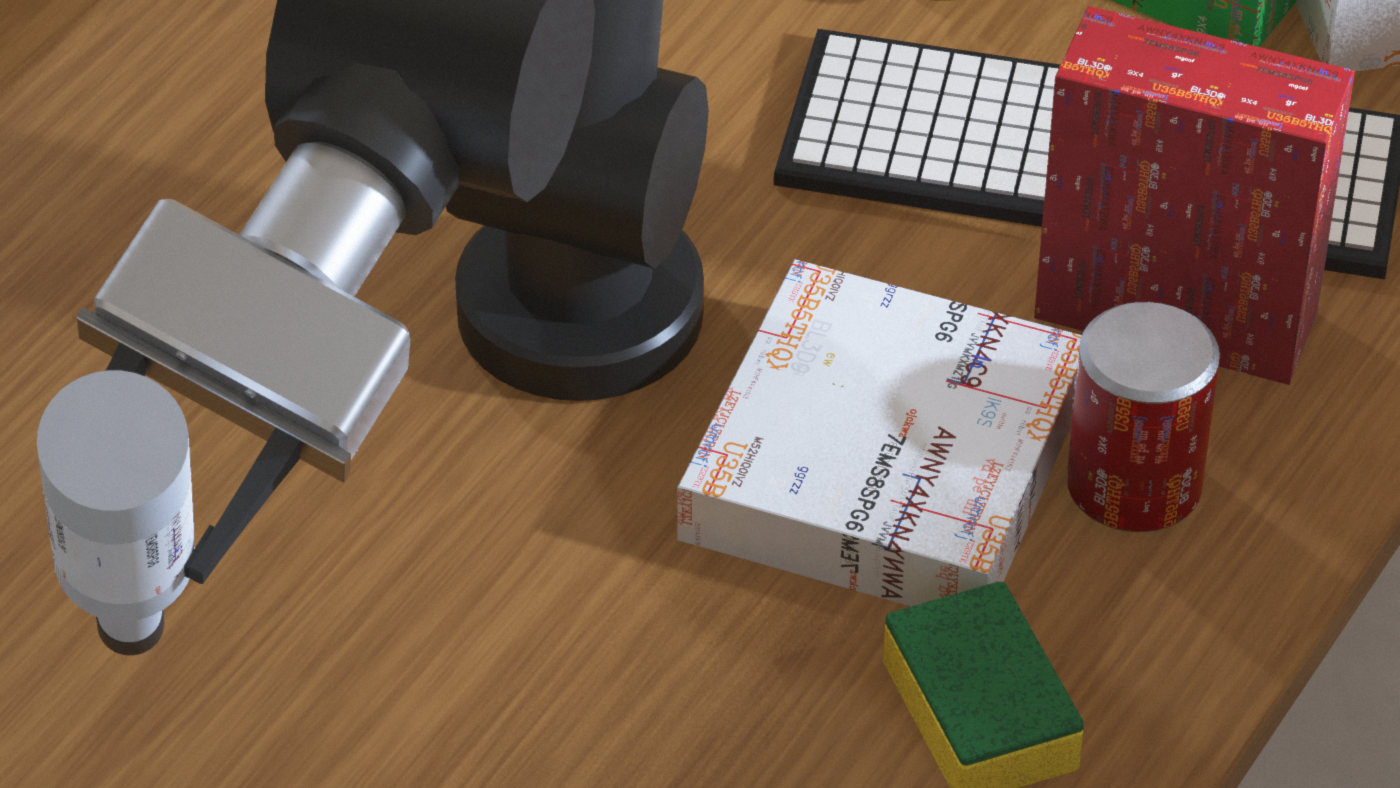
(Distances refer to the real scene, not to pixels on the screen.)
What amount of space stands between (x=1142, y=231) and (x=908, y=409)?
16.6 centimetres

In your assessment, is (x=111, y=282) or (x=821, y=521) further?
(x=821, y=521)

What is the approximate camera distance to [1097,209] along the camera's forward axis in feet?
7.621

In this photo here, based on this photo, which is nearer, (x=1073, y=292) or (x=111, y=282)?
(x=111, y=282)

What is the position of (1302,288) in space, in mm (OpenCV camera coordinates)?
(329, -58, 2309)

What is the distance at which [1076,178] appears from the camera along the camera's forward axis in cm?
231.2

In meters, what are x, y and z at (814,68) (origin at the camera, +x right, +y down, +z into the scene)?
(0.068, -0.195, 2.525)

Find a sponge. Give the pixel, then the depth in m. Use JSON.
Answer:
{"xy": [982, 690], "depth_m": 2.162}

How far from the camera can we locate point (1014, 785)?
7.091 ft

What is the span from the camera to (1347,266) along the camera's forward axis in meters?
2.419

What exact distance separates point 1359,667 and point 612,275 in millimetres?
1215

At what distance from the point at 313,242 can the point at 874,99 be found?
74.7cm

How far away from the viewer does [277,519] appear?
90.26 inches

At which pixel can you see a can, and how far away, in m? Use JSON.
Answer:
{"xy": [1142, 416], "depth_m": 2.218}

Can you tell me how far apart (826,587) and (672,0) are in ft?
1.587

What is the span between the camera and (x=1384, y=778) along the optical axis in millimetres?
3282

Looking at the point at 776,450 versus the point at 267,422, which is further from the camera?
the point at 776,450

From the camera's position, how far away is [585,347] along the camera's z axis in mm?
2335

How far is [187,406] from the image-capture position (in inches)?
92.55
